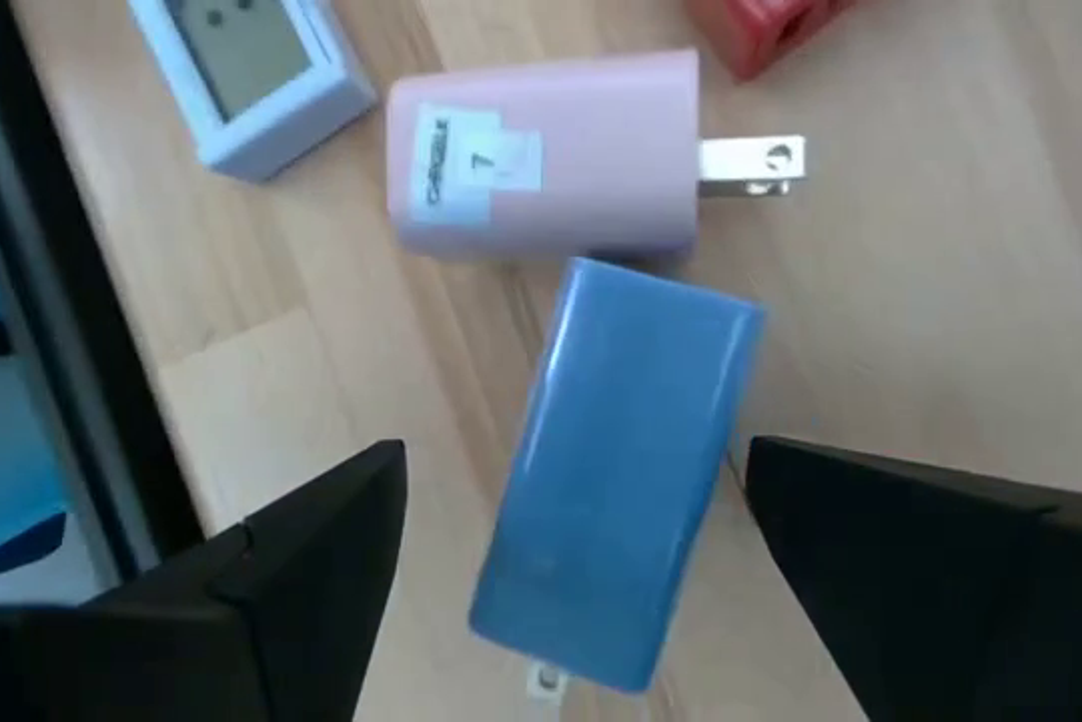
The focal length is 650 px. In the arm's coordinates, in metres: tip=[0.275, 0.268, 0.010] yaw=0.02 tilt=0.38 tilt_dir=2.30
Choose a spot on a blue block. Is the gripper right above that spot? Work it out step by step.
Blue block: pixel (624, 472)
Spot straight below the gripper: (586, 467)
Gap right in the image ≈ 0.009 m
Gap up in the image ≈ 0.006 m
Image right, in the arm's axes = (cos(yaw), sin(yaw)) = (cos(0.02), sin(0.02)) = (1.000, 0.020)
Image up, in the arm's axes = (-sin(yaw), cos(yaw)) = (-0.020, 1.000)
Move = gap right × image right + gap up × image up = 0.009 × (1.000, 0.020) + 0.006 × (-0.020, 1.000) = (0.009, 0.006) m
Goal = tip + move = (0.275, 0.268) + (0.009, 0.006) = (0.284, 0.274) m
Length of the move = √(0.009² + 0.006²) = 0.011 m
Lined up (within 0.02 m)? 0.011 < 0.02, so yes
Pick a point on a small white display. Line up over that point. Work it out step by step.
Small white display: pixel (253, 75)
Spot straight below the gripper: (586, 467)
Gap right in the image ≈ -0.068 m
Gap up in the image ≈ 0.072 m
Image right, in the arm's axes = (cos(yaw), sin(yaw)) = (cos(0.02), sin(0.02)) = (1.000, 0.020)
Image up, in the arm's axes = (-sin(yaw), cos(yaw)) = (-0.020, 1.000)
Move = gap right × image right + gap up × image up = -0.068 × (1.000, 0.020) + 0.072 × (-0.020, 1.000) = (-0.069, 0.071) m
Goal = tip + move = (0.275, 0.268) + (-0.069, 0.071) = (0.206, 0.339) m
Length of the move = √((-0.069)² + 0.071²) = 0.099 m
Already lined up (within 0.02 m)? 0.099 ≥ 0.02, so no
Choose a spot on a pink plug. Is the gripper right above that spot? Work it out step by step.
Pink plug: pixel (548, 155)
Spot straight below the gripper: (586, 467)
Gap right in the image ≈ -0.002 m
Gap up in the image ≈ 0.047 m
Image right, in the arm's axes = (cos(yaw), sin(yaw)) = (cos(0.02), sin(0.02)) = (1.000, 0.020)
Image up, in the arm's axes = (-sin(yaw), cos(yaw)) = (-0.020, 1.000)
Move = gap right × image right + gap up × image up = -0.002 × (1.000, 0.020) + 0.047 × (-0.020, 1.000) = (-0.003, 0.047) m
Goal = tip + move = (0.275, 0.268) + (-0.003, 0.047) = (0.272, 0.315) m
Length of the move = √((-0.003)² + 0.047²) = 0.047 m
Lined up (within 0.02 m)? 0.047 ≥ 0.02, so no
